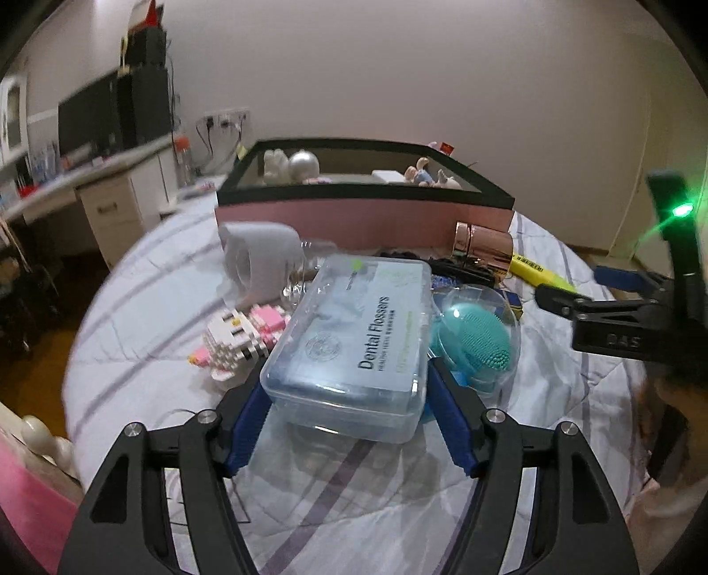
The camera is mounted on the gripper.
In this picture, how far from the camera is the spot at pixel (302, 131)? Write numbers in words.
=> One hundred thirteen centimetres.
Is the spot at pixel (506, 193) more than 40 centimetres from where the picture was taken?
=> No.
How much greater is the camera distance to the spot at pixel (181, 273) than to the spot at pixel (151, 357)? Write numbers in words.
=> Six centimetres.
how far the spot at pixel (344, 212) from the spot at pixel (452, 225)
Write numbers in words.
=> Ten centimetres.
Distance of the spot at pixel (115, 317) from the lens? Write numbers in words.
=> Fourteen centimetres.
